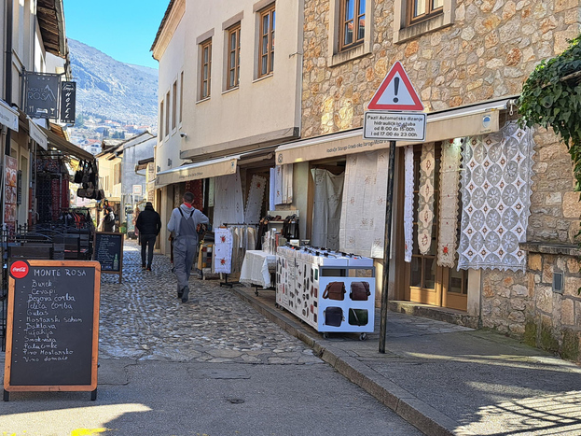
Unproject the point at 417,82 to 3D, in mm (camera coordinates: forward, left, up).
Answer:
(9999, -1842, 1964)

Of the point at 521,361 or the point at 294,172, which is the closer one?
the point at 521,361

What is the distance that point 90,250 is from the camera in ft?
46.3

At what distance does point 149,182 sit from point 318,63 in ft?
88.3

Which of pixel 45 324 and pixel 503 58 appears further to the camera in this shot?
pixel 503 58

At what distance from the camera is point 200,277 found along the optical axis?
16.0 metres

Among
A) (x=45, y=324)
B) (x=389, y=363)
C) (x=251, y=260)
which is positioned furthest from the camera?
(x=251, y=260)

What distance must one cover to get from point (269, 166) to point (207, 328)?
710cm

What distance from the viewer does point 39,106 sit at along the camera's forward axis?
1370cm

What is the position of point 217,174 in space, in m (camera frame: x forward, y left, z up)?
(14.95, 1.58, 0.95)

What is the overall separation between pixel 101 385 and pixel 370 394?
7.46ft

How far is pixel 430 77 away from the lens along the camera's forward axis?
972cm

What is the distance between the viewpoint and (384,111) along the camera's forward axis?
22.1ft

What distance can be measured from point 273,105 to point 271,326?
6.43 m

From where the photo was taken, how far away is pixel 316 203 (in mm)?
13039

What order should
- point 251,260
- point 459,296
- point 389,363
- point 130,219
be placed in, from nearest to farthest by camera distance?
point 389,363
point 459,296
point 251,260
point 130,219

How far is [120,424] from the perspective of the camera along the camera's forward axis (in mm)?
4702

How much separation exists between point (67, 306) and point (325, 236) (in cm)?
810

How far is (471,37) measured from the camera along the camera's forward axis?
29.3 feet

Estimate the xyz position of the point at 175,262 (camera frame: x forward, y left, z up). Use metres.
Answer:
(11.41, 1.90, -0.74)

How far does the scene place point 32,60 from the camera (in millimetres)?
15678

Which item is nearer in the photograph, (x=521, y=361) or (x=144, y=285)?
(x=521, y=361)

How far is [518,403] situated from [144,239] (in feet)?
43.7
